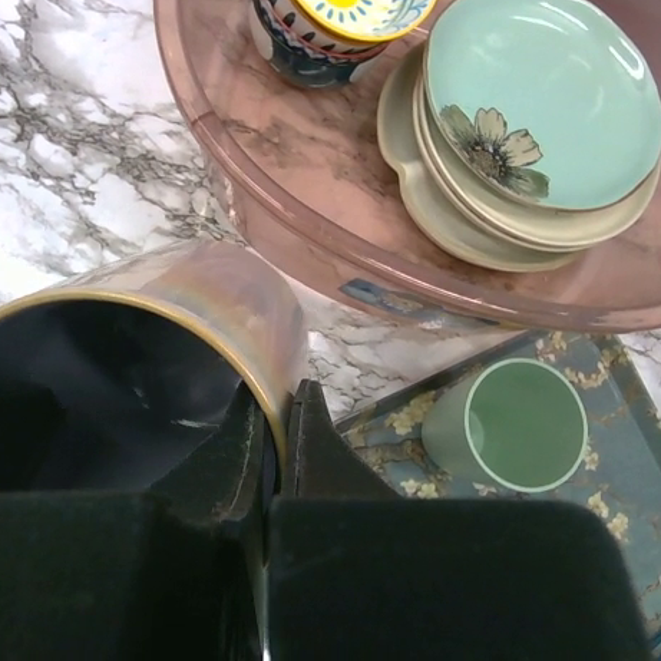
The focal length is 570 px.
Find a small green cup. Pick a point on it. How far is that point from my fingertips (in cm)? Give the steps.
Where the fingertips would meet: pixel (283, 394), depth ≈ 14.9 cm
Small green cup: pixel (511, 428), depth ≈ 38.6 cm
Ahead = object depth − fingertip depth = 38.6 − 14.9 = 23.7 cm
Right of the fingertips ≈ 14.7 cm
Down from the fingertips ≈ 5.5 cm
Straight-line distance = √(ahead² + right² + down²) = √(23.7² + 14.7² + 5.5²) = 28.4 cm
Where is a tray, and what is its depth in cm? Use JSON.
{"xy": [633, 478], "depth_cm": 45.0}
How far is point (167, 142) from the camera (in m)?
0.441
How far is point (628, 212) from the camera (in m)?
0.425
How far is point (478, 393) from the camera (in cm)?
39.9
